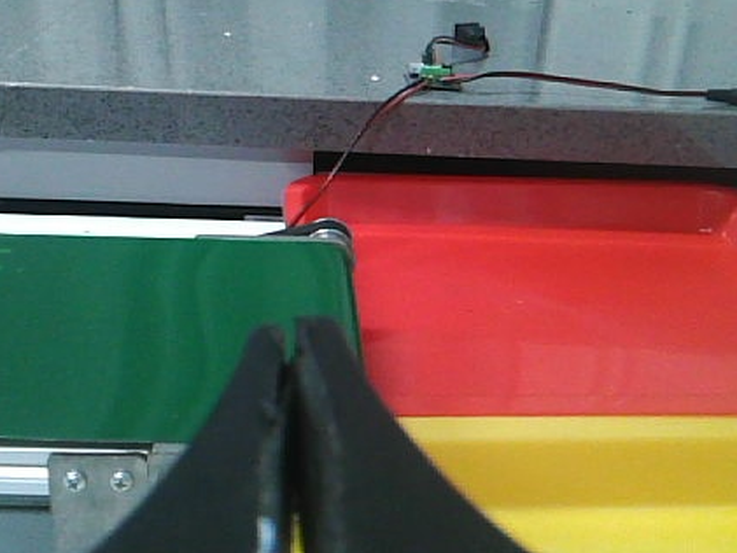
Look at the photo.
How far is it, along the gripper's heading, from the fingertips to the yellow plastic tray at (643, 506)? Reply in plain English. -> Depth-wise, along the approach, the yellow plastic tray at (643, 506) lies in front of the fingers by 0.189 m.
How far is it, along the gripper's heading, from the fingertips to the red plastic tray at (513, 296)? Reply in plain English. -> Depth-wise, along the approach, the red plastic tray at (513, 296) lies in front of the fingers by 0.361 m.
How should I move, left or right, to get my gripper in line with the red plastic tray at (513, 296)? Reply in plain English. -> The side of the gripper that the red plastic tray at (513, 296) is on is the right.
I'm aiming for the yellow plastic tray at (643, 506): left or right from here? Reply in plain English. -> From the hand's current position, the yellow plastic tray at (643, 506) is to the right.
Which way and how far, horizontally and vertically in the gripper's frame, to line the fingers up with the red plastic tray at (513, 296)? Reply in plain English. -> The alignment correction needed for the red plastic tray at (513, 296) in the tool frame is 0.132 m to the right and 0.192 m down.
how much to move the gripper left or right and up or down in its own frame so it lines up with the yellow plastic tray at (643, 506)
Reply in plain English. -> To line the gripper up with the yellow plastic tray at (643, 506) in its own frame, it should move 0.143 m to the right and 0.191 m down.
